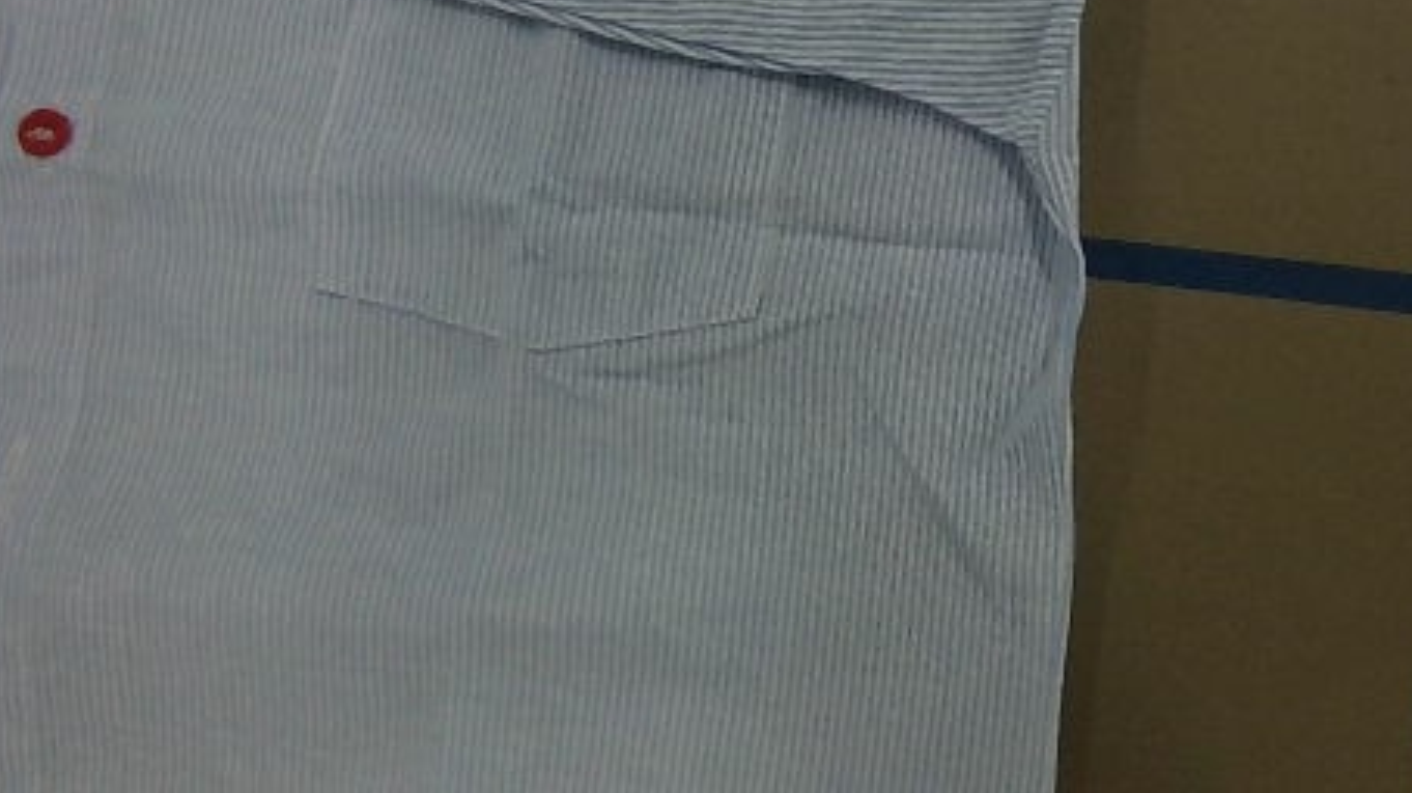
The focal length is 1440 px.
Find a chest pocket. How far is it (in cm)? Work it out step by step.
Location: (539, 185)
Opposite edges: (322, 135), (779, 243)
Size in the image = √((779 − 322)² + (243 − 135)²) = 470 px
Actual size ≈ 11.7 cm
Depth = focal length × actual size / size in the image = 1440 × 11.7 / 470 = 35.8 cm
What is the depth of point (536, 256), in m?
0.355
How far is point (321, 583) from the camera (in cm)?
35.4
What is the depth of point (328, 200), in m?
0.356
